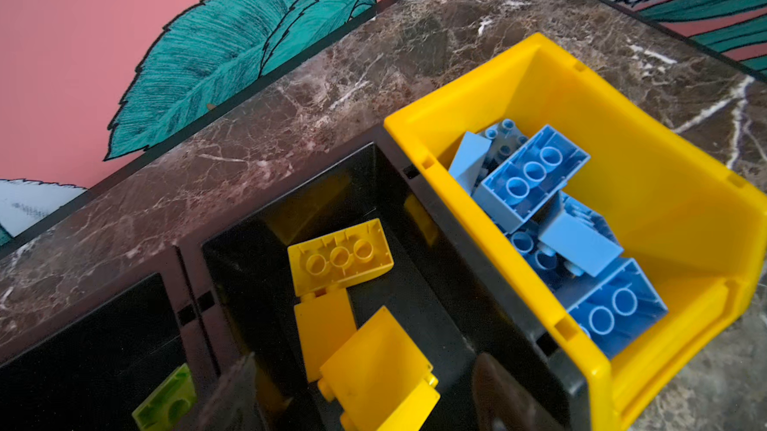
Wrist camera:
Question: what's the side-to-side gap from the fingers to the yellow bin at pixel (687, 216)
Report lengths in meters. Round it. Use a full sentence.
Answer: Laterally, the yellow bin at pixel (687, 216) lies away from the gripper tips by 0.18 m right.

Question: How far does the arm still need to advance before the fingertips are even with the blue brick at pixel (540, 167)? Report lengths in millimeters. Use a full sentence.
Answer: Looking down the gripper's axis, the fingertips are behind the blue brick at pixel (540, 167) by 105 mm.

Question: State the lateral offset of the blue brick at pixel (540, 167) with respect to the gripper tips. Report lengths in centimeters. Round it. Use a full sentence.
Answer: To line the gripper up with the blue brick at pixel (540, 167), it needs to move 11 cm right.

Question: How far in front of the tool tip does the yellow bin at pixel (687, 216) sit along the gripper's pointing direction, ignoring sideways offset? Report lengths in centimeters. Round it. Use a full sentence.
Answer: The approach depth from the fingertips to the yellow bin at pixel (687, 216) is about 7 cm.

